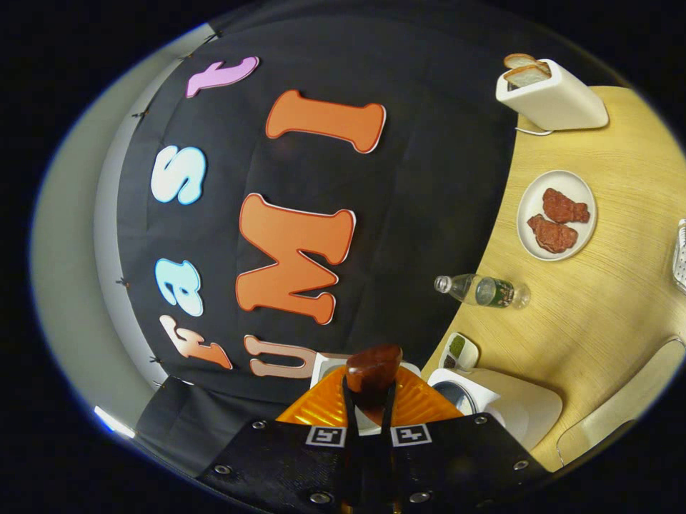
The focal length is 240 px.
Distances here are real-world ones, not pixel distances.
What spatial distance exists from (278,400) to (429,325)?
2.711 feet

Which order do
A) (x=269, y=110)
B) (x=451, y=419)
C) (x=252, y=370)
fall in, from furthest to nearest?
(x=252, y=370), (x=269, y=110), (x=451, y=419)

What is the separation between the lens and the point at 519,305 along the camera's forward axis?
1.257 ft

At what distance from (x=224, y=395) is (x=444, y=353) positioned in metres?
1.10

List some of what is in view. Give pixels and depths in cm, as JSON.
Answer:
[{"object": "bottle", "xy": [481, 290], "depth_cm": 36.9}, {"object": "small dish", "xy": [460, 351], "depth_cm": 56.7}, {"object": "cooker", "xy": [499, 407], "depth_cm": 17.3}]

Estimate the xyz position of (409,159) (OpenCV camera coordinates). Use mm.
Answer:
(163, -282, 517)

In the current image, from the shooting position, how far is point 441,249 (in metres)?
0.60

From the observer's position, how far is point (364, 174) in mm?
538

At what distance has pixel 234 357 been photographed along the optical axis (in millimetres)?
779

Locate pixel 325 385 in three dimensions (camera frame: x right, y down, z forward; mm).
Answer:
(-11, 76, 103)

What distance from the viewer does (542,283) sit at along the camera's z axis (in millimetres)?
339

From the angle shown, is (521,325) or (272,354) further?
(272,354)

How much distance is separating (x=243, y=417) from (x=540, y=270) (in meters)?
1.31

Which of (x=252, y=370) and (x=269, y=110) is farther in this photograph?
(x=252, y=370)

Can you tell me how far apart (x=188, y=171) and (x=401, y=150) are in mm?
615

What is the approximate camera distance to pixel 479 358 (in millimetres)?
483

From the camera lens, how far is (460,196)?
0.55m

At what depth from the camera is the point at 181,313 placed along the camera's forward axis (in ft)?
2.33
